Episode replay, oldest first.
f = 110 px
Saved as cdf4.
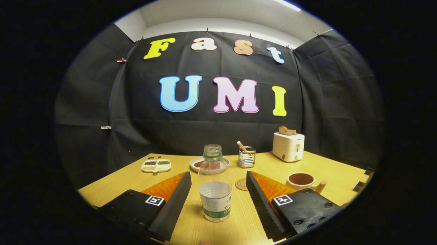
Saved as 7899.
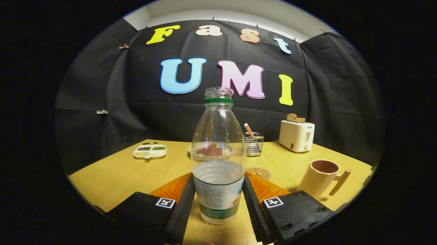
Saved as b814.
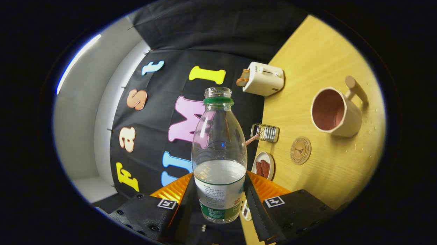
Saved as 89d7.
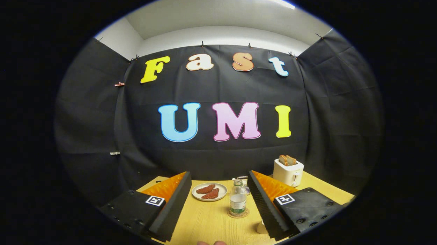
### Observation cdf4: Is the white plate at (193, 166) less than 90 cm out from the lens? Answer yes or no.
yes

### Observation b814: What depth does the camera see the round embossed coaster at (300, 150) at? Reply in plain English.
The round embossed coaster at (300, 150) is at a depth of 26.2 cm.

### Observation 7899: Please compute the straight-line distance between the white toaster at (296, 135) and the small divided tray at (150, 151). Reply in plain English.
The estimated distance from the small divided tray at (150, 151) to the white toaster at (296, 135) is 66.4 cm.

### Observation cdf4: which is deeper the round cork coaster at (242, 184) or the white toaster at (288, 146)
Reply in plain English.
Of the round cork coaster at (242, 184) and the white toaster at (288, 146), the one sitting further away is the white toaster.

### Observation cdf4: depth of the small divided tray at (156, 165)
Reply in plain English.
The small divided tray at (156, 165) lies at roughly 43.6 cm from the camera.

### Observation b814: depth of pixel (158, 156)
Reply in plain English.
Pixel (158, 156) is at a depth of 67.1 cm.

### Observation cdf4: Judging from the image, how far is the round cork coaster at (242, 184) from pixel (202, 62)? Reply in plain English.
A string stretched from the round cork coaster at (242, 184) to pixel (202, 62) would measure 89.2 cm.

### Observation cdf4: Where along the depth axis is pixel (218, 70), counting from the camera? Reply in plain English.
By my estimate, pixel (218, 70) is 76.5 cm from the camera.

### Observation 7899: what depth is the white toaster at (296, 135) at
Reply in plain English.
The distance from the camera to the white toaster at (296, 135) is 45.9 cm.

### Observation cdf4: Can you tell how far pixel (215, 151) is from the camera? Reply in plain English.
Pixel (215, 151) is at a depth of 17.8 cm.

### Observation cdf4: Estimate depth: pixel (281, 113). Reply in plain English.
The camera sees pixel (281, 113) at a depth of 86.4 cm.

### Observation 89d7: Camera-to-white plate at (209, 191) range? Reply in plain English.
In camera coordinates, the white plate at (209, 191) has a depth of 52.1 cm.

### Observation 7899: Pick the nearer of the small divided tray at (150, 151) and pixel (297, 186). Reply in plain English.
Of the small divided tray at (150, 151) and pixel (297, 186), the camera is closer to pixel (297, 186).

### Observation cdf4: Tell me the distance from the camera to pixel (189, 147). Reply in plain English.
The camera depth at pixel (189, 147) is 72.3 cm.

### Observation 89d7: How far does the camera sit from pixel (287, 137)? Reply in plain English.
Measured from the camera, pixel (287, 137) is 80.8 cm away.

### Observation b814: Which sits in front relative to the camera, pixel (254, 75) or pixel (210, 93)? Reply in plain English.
Between pixel (210, 93) and pixel (254, 75), the nearer to the camera turns out to be pixel (210, 93).

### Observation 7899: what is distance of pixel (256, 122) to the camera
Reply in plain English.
Pixel (256, 122) sits 74.2 cm from the camera.

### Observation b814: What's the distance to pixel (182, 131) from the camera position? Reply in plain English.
The distance between the camera and pixel (182, 131) comes out to 69.9 cm.

